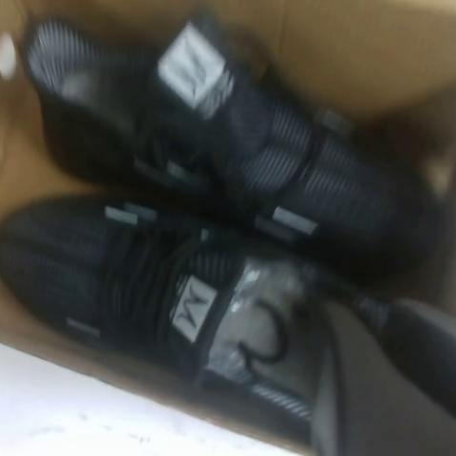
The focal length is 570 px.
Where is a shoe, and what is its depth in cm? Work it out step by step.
Position in the image: (181, 121)
Edge pixels: (23, 51), (442, 205)
Size in the image = √((442 - 23)² + (205 - 51)²) = 446 px
Real size ≈ 25.7 cm
Depth = focal length · real size / size in the image = 570 · 25.7 / 446 = 32.8 cm
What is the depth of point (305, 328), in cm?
28.2
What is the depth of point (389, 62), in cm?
32.5
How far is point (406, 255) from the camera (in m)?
0.34
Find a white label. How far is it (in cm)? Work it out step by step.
Position in the image: (198, 296)
Edge pixels: (181, 331), (204, 283)
Size in the image = √((204 - 181)² + (331 - 283)²) = 53 px
Real size ≈ 2.8 cm
Depth = focal length · real size / size in the image = 570 · 2.8 / 53 = 30.1 cm
